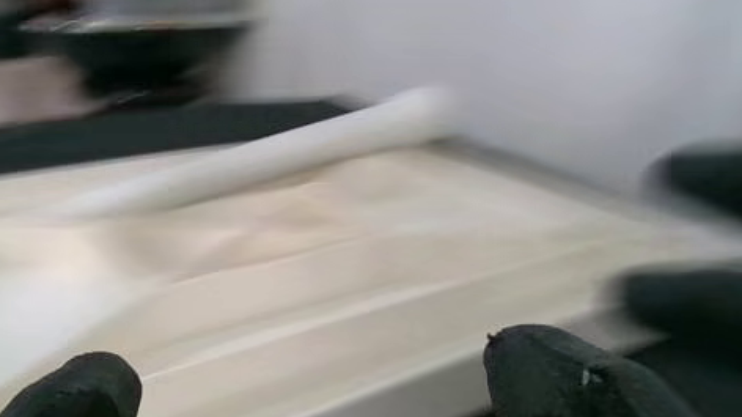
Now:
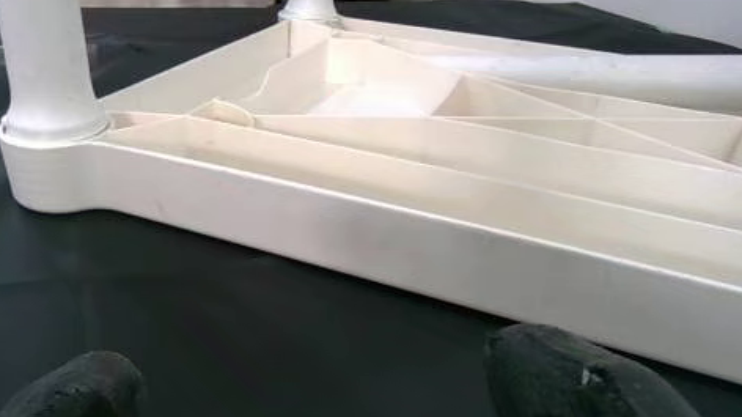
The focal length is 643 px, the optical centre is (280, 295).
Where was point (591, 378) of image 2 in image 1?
on the gripper
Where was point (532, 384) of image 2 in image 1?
on the gripper
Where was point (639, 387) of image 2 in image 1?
on the gripper
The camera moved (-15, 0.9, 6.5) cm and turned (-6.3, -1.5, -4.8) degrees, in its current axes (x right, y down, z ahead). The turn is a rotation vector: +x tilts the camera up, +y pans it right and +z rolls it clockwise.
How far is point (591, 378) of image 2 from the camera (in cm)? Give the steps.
In image 1: it moves with the camera, so can't triangulate
Depth by eye ~ 7.7 cm
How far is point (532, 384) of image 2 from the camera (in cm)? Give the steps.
In image 1: it moves with the camera, so can't triangulate
Depth by eye ~ 8.6 cm
